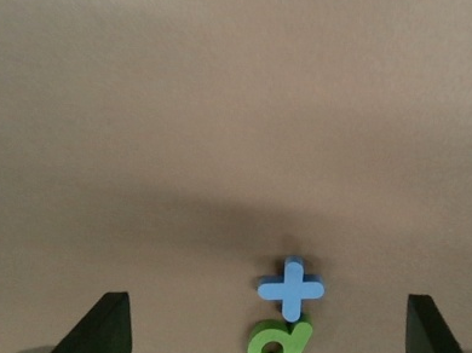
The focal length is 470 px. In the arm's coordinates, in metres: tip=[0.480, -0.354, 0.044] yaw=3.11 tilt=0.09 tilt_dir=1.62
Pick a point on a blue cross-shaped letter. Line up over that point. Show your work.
Blue cross-shaped letter: pixel (292, 289)
Spot straight below the gripper: (274, 258)
Gap right in the image ≈ 0.007 m
Gap up in the image ≈ -0.013 m
Image right, in the arm's axes = (cos(yaw), sin(yaw)) = (cos(3.11), sin(3.11)) = (-1.000, 0.032)
Image up, in the arm's axes = (-sin(yaw), cos(yaw)) = (-0.032, -1.000)
Move = gap right × image right + gap up × image up = 0.007 × (-1.000, 0.032) + (-0.013) × (-0.032, -1.000) = (-0.007, 0.013) m
Target = tip + move = (0.480, -0.354) + (-0.007, 0.013) = (0.473, -0.341) m
Length of the move = √((-0.007)² + 0.013²) = 0.015 m
Lined up already (within 0.02 m)? 0.015 < 0.02, so yes
